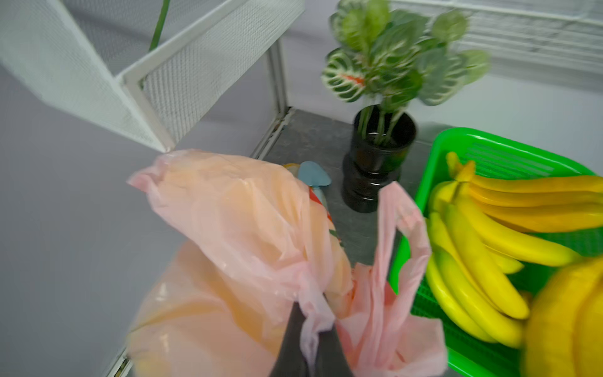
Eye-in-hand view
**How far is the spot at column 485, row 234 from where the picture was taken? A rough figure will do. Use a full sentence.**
The photo places the spot at column 485, row 234 at a depth of 314mm.

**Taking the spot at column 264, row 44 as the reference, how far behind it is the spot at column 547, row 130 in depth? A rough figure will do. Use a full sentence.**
Subtracting the depth of the spot at column 264, row 44 from that of the spot at column 547, row 130 gives 192mm.

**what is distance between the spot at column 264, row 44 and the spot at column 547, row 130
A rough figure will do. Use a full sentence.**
The spot at column 547, row 130 lies at a distance from the spot at column 264, row 44 of about 567mm.

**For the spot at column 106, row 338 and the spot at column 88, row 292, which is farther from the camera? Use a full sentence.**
In this photo, of the spot at column 106, row 338 and the spot at column 88, row 292, the more distant one is the spot at column 106, row 338.

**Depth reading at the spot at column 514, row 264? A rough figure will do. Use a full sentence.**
The distance between the camera and the spot at column 514, row 264 comes out to 317mm.

